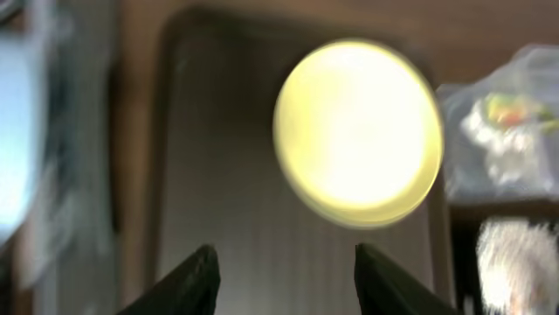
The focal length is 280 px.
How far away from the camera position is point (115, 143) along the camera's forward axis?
0.242 m

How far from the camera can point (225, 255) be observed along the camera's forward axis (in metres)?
0.250

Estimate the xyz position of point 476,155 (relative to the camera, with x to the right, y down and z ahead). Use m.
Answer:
(0.223, -0.003, 0.322)

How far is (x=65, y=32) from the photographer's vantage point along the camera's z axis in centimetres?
24.1

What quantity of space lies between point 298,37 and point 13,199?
0.289 meters

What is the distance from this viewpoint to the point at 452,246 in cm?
30.3

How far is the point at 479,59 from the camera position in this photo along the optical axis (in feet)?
1.206

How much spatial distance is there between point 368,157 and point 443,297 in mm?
164

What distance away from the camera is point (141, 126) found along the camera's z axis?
0.250 m

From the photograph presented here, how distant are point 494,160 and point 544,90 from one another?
0.400ft

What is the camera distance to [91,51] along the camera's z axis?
0.246 metres

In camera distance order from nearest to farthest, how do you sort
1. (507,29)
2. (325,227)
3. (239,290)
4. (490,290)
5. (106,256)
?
(106,256)
(239,290)
(325,227)
(490,290)
(507,29)

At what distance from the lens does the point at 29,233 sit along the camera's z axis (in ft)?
0.698

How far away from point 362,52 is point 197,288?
295mm

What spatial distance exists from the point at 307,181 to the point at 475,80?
26.6 cm

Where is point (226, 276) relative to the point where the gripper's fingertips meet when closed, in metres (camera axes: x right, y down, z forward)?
(-0.047, 0.070, 0.153)

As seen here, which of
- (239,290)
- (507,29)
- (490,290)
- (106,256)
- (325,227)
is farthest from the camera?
(507,29)

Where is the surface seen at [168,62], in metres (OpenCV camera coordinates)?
(-0.106, -0.089, 0.264)

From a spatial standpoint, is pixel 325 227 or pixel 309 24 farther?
pixel 309 24

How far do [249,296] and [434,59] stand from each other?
0.340 meters

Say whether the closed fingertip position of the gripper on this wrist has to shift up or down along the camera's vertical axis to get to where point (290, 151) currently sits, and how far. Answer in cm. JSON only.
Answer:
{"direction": "up", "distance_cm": 4.0}

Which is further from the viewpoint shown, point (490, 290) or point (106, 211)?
point (490, 290)

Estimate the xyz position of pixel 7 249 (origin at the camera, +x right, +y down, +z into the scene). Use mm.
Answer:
(-202, 67, 207)

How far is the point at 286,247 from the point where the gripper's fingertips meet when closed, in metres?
0.177

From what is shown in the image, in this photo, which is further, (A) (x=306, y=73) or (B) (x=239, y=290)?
(A) (x=306, y=73)

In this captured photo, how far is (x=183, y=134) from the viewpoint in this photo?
258mm

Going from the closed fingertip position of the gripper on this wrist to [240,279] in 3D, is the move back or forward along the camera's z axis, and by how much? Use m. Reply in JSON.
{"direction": "forward", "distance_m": 0.155}
